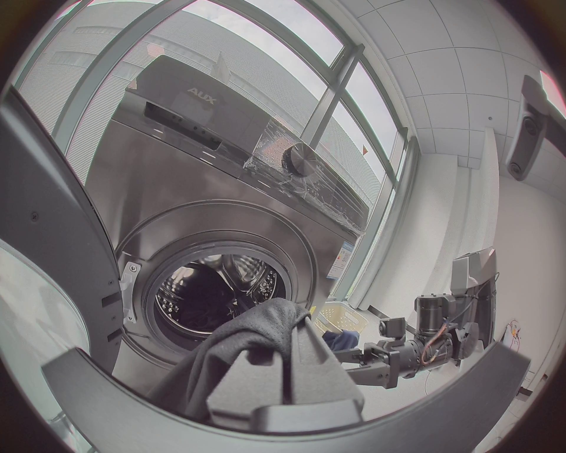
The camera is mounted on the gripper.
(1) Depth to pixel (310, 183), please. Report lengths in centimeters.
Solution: 27.6 centimeters.
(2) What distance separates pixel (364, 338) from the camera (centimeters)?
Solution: 118.9 centimeters.
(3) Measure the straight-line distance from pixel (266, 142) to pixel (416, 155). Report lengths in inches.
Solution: 118.3 inches.
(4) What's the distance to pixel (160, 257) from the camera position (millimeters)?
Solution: 193 millimeters.
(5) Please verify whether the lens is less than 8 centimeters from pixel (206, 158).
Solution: No.
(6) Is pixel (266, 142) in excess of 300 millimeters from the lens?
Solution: No.
